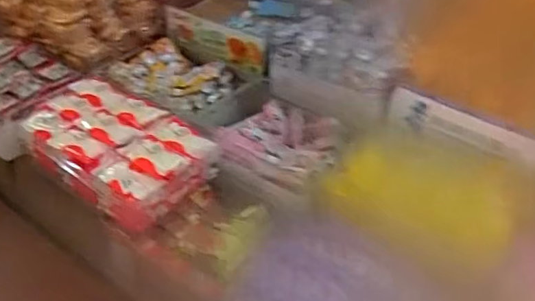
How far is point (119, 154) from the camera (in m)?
0.994
